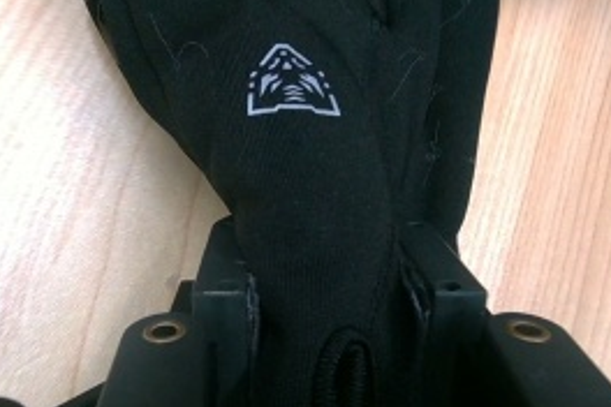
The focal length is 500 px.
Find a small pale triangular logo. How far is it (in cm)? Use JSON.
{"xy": [285, 84], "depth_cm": 9.0}
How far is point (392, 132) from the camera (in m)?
0.101
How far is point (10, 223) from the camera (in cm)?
10.8
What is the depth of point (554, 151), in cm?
14.6
